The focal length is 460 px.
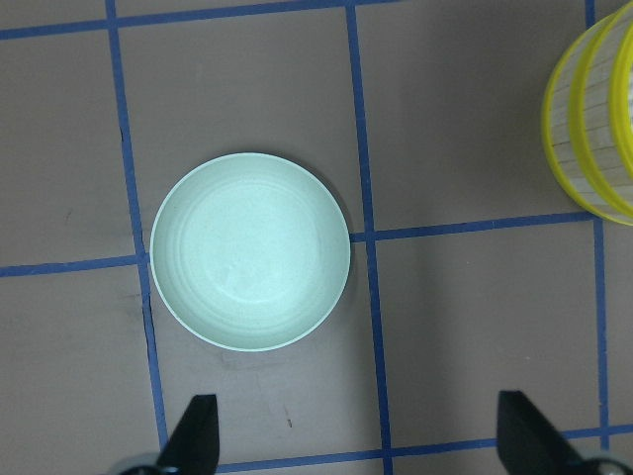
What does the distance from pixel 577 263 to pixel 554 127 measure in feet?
0.486

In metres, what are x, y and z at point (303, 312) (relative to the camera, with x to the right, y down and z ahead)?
(-0.019, 0.079, 0.481)

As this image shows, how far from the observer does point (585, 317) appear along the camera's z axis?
492 millimetres

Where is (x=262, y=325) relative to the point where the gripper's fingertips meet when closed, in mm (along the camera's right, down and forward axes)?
(-73, 35, 323)

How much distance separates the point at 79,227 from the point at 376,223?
12.30 inches

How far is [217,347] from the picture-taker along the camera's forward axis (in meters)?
0.492

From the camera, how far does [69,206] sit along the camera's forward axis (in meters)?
0.479

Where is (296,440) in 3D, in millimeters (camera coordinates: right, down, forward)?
(-27, 224, 502)

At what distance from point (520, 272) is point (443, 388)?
0.150 meters

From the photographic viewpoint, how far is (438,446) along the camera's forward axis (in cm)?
50.3

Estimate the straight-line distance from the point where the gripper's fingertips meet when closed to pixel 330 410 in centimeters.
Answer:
36.3

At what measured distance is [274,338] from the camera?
47.4 cm

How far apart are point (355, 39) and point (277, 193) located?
0.177 metres

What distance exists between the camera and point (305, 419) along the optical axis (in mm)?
500

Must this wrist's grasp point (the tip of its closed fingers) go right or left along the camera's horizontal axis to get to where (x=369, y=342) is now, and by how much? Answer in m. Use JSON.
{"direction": "right", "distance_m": 0.041}

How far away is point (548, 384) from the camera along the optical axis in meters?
0.498

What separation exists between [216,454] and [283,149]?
36.8cm

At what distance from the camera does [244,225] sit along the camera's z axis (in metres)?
0.479

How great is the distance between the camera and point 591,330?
494 mm

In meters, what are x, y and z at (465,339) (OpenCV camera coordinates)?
(0.156, 0.111, 0.494)

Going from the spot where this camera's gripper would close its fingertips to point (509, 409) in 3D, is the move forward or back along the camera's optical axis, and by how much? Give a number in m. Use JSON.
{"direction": "back", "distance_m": 0.022}

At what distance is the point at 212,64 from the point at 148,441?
0.410 m
